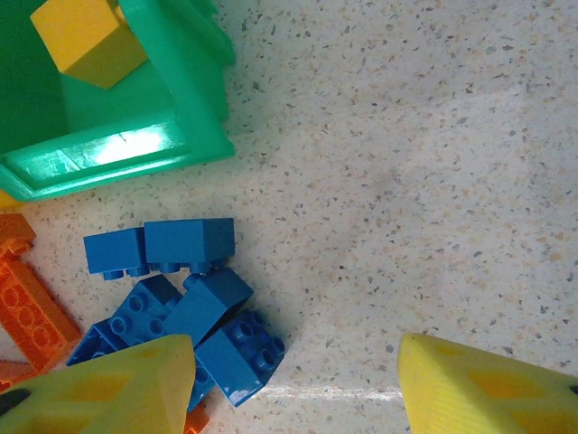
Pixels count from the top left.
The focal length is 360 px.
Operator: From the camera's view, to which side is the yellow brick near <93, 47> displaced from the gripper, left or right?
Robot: left
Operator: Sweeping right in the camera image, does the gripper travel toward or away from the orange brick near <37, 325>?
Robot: away from
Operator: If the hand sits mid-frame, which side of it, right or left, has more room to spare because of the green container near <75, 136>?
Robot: right
